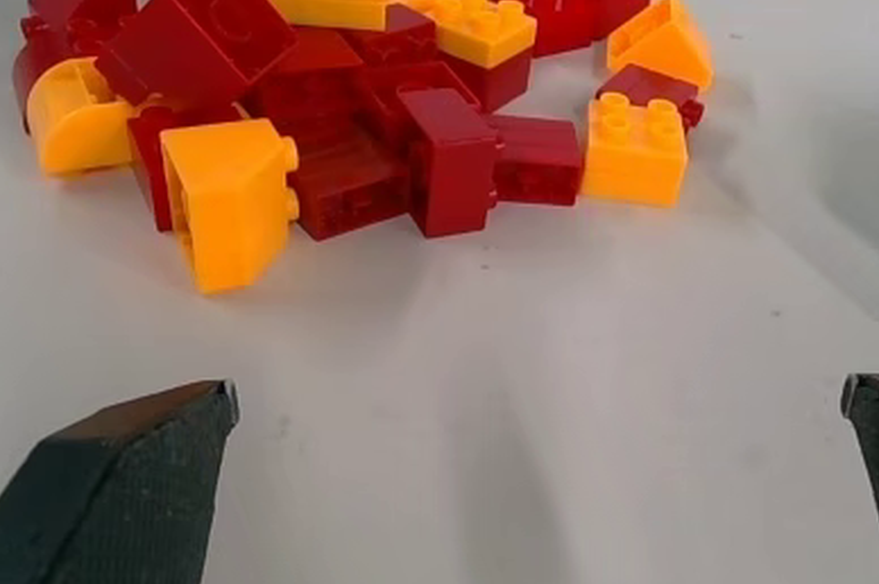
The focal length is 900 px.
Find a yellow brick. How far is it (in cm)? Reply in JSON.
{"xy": [635, 143], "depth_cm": 27.4}
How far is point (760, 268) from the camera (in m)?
0.264
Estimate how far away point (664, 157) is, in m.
0.272
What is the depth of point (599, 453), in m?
0.203
